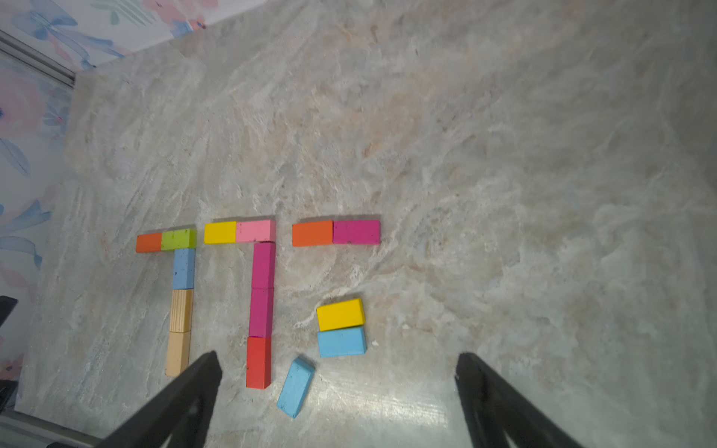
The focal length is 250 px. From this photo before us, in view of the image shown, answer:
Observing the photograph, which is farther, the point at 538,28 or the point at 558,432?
the point at 538,28

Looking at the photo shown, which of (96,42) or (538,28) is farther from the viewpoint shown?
(96,42)

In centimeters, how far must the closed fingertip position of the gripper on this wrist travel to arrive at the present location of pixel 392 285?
22.8

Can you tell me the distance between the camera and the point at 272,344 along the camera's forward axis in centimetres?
34.9

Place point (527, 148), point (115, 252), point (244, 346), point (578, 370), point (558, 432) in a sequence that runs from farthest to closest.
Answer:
point (115, 252)
point (244, 346)
point (527, 148)
point (578, 370)
point (558, 432)

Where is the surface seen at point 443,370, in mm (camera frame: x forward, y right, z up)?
(283, 114, -154)

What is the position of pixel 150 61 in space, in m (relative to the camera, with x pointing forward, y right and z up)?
(0.530, -0.407, 0.321)

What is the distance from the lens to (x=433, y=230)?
12.19 inches

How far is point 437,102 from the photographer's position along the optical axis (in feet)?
1.091

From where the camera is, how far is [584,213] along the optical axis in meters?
0.266

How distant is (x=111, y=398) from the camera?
421 millimetres

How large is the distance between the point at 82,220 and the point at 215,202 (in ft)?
1.122

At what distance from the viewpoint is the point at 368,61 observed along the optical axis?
373mm

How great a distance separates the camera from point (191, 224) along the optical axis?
1.399 ft

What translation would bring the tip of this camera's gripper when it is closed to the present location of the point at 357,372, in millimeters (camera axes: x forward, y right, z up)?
(215, 18, -120)

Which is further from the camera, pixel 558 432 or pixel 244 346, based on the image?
pixel 244 346

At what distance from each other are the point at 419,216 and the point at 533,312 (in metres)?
0.152

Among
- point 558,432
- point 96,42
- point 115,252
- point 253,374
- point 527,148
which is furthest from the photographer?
point 96,42

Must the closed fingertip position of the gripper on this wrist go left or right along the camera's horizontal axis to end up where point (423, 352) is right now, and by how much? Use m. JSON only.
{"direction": "right", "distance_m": 0.093}

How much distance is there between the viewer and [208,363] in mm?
88

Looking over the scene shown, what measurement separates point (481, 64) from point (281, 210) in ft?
1.071

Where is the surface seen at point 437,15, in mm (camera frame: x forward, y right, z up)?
(351, 133, 273)

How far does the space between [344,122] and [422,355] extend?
30.7cm

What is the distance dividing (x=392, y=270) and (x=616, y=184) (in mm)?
249

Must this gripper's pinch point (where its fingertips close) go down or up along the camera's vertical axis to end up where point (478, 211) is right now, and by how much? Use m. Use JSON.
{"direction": "up", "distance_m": 0.064}

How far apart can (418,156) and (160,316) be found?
18.42 inches

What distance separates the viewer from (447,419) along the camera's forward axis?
27.4 centimetres
